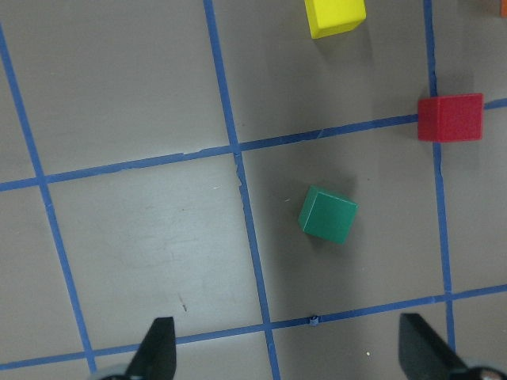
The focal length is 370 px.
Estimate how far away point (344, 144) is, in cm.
44.2
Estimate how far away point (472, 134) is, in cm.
39.3
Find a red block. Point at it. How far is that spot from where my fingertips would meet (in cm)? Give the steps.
Where the fingertips would meet: pixel (284, 322), depth ≈ 16.0 cm
Red block: pixel (449, 119), depth ≈ 39.0 cm
Forward = object depth − fingertip depth = 39.0 − 16.0 = 23.0 cm
Right of the fingertips ≈ 19.3 cm
Down from the fingertips ≈ -13.3 cm
Total distance = √(forward² + right² + down²) = √(23.0² + 19.3² + (-13.3)²) = 32.8 cm
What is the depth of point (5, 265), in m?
0.464
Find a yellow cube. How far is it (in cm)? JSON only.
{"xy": [329, 16], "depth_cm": 37.1}
